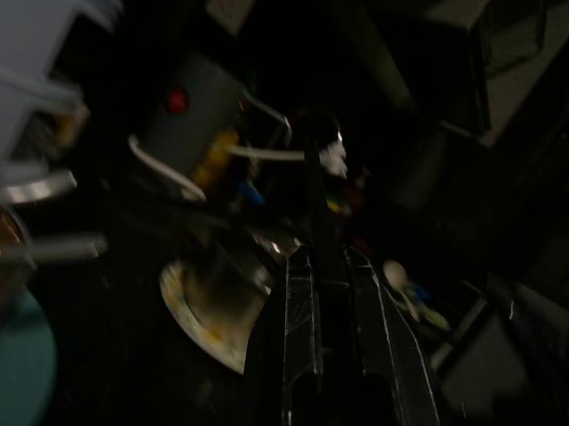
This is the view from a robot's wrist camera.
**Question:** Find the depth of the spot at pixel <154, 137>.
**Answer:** Around 633 mm

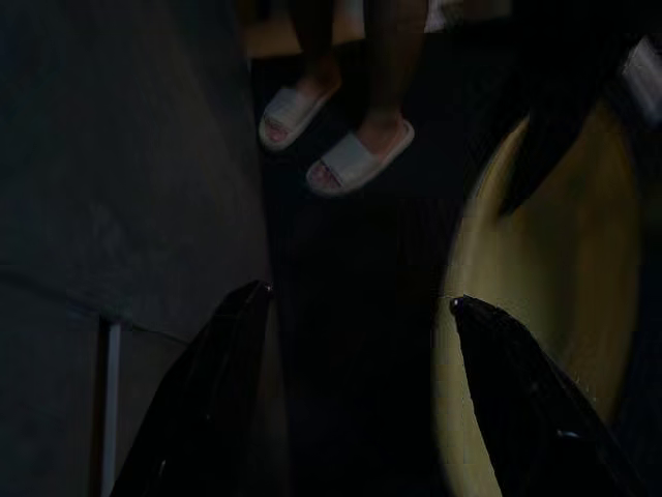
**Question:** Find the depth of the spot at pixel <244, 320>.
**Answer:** Around 92 mm

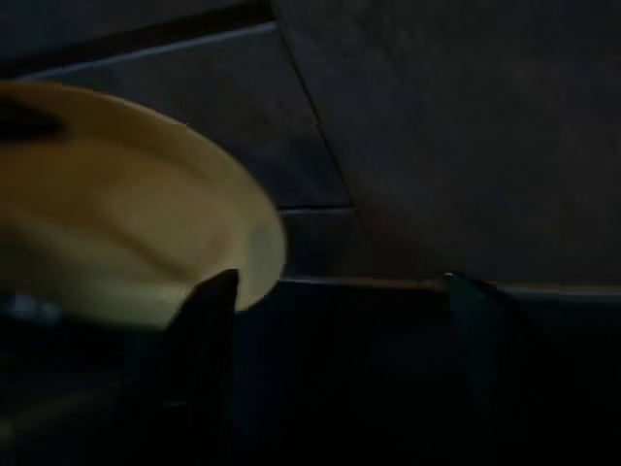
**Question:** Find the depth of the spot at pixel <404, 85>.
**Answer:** Around 261 mm

